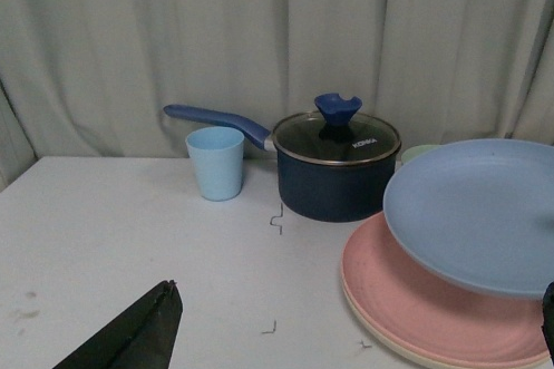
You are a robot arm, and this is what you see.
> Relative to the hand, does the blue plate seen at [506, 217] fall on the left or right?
right
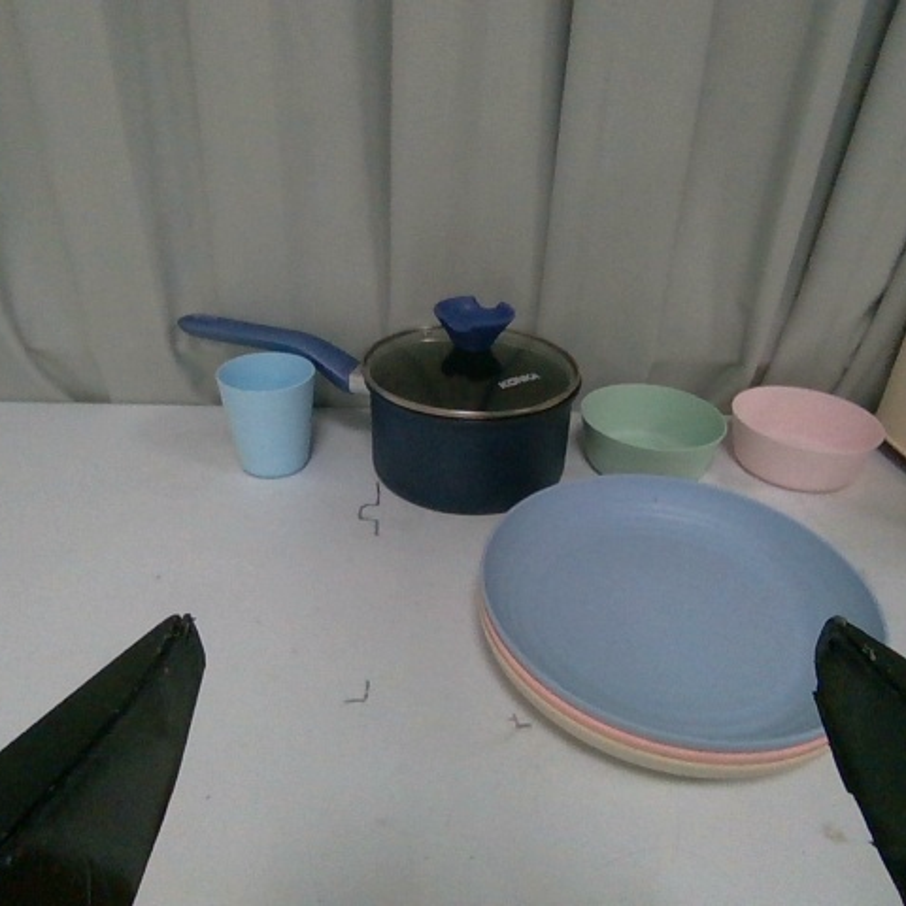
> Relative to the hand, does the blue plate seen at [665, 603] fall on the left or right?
right
